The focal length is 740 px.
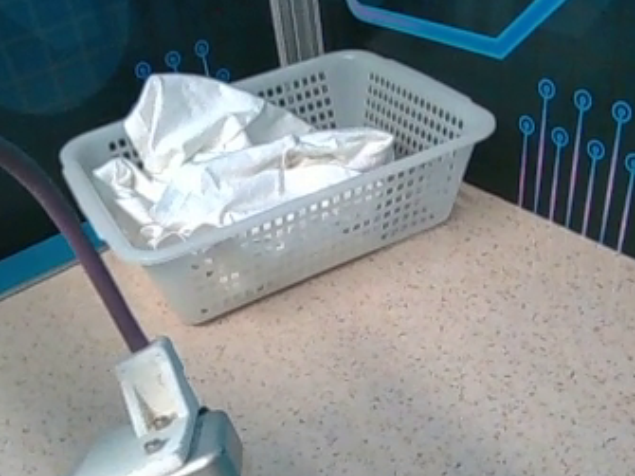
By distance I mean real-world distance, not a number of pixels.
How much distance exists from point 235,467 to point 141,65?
2.130 feet

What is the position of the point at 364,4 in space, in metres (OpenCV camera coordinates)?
(0.049, -0.242, 0.802)

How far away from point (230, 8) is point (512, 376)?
52.4cm

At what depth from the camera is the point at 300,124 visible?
80.1 cm

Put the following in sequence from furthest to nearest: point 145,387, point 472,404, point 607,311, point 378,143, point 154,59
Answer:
1. point 154,59
2. point 378,143
3. point 607,311
4. point 472,404
5. point 145,387

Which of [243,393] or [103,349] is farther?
[103,349]

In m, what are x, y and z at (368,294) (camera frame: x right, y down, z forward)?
(0.044, 0.050, 0.643)

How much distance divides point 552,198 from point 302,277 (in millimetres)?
242

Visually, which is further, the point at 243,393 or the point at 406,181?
the point at 406,181

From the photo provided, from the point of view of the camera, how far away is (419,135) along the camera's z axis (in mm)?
748

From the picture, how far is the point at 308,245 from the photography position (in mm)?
634

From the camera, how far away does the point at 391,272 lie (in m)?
0.668

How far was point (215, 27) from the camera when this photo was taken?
842mm

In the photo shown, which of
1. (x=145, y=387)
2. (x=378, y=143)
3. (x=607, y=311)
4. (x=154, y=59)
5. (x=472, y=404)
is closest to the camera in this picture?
(x=145, y=387)

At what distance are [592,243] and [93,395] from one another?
1.471ft

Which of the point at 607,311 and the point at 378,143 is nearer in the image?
the point at 607,311

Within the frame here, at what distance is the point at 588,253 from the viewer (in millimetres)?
655

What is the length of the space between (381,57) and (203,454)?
64.1 cm

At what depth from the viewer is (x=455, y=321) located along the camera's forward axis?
601 mm

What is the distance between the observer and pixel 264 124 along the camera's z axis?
77.2cm

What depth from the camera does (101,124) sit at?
2.632 ft

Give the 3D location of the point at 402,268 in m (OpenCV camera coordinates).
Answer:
(0.076, 0.028, 0.669)

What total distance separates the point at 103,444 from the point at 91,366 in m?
0.381
